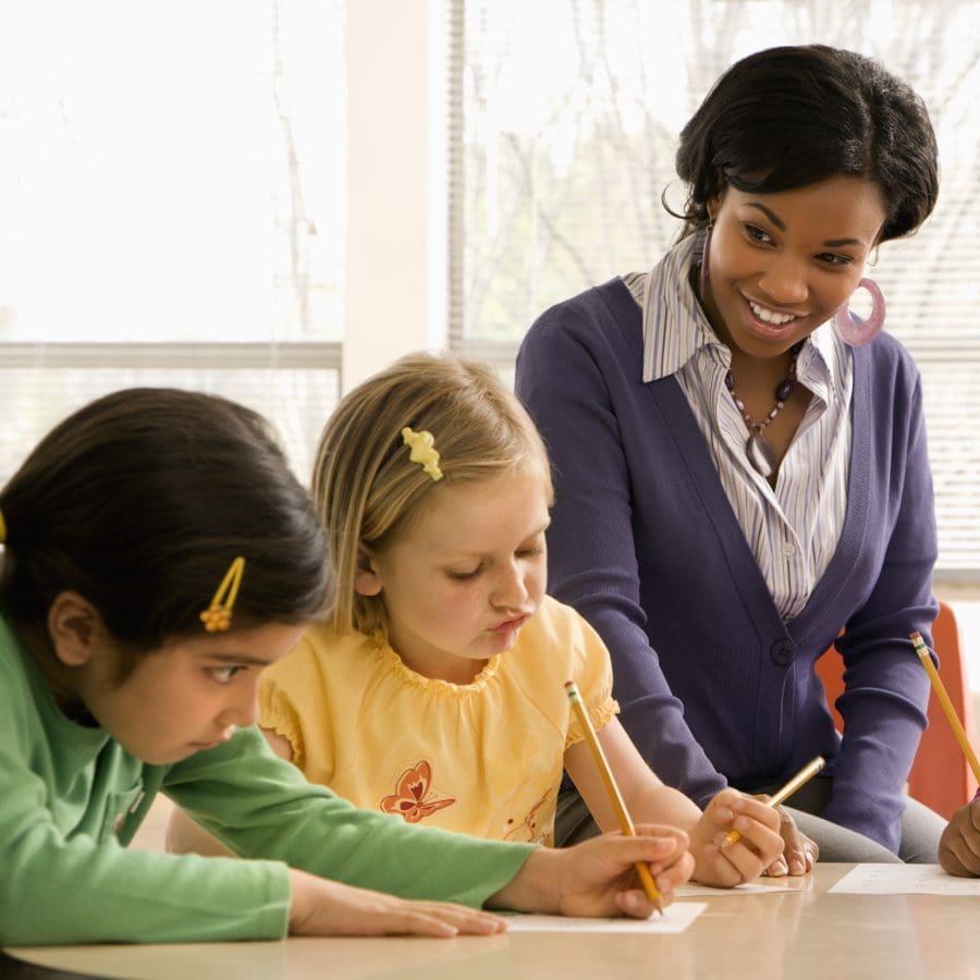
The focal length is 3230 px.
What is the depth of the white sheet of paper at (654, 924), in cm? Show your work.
Opposite edges: (502, 917), (698, 917)
Real span ≈ 10.8 cm
Span in the image = 698 − 502 = 196 px
Distance from the camera = focal length × real span / span in the image = 3230 × 10.8 / 196 = 178.0 cm
